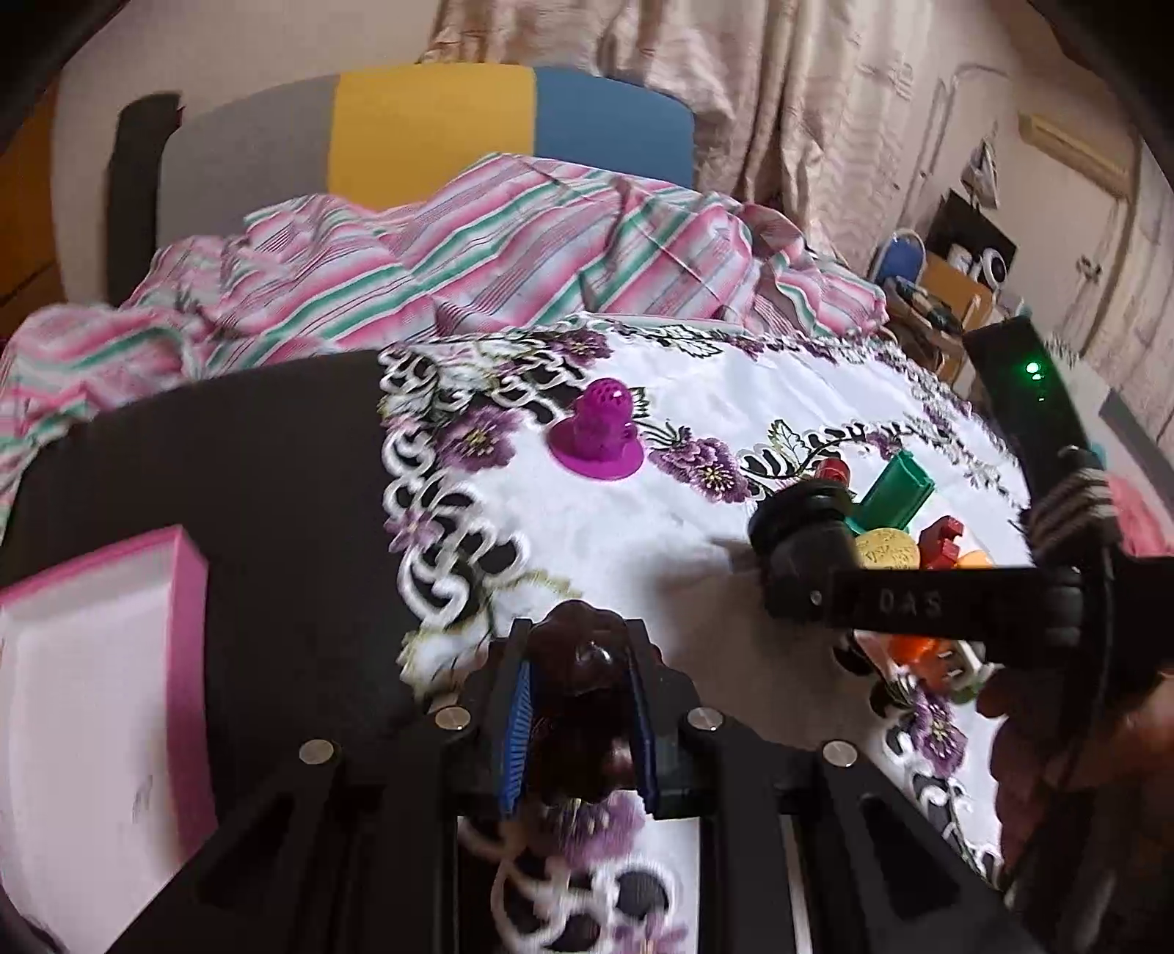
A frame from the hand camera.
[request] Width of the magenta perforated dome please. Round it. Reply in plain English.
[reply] A gripper closing on the magenta perforated dome needs an opening of about 5 centimetres.
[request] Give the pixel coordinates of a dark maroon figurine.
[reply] column 584, row 698
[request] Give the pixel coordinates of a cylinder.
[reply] column 895, row 492
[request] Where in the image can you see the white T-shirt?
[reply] I'd need a view that shows the white T-shirt, and this one doesn't.
